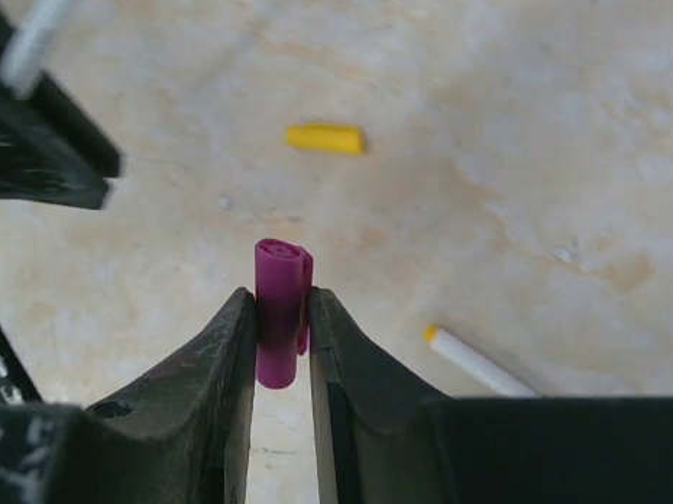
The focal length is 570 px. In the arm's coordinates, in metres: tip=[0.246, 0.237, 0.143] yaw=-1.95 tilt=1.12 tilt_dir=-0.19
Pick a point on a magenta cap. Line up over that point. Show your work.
Magenta cap: at (281, 262)
Going straight down, the gripper lands at: (285, 297)
Gap right in the image ≈ 0.005 m
Gap up in the image ≈ 0.007 m
Image right, in the arm's axes = (cos(yaw), sin(yaw)) = (cos(-1.95), sin(-1.95)) = (-0.370, -0.929)
Image up, in the arm's axes = (-sin(yaw), cos(yaw)) = (0.929, -0.370)
Move = gap right · image right + gap up · image up = 0.005 · (-0.370, -0.929) + 0.007 · (0.929, -0.370) = (0.005, -0.007) m
Goal = tip + move = (0.246, 0.237) + (0.005, -0.007) = (0.251, 0.230) m
Length of the move = √(0.005² + (-0.007)²) = 0.009 m
Lined up to begin with (within 0.02 m)? 0.009 < 0.02, so yes
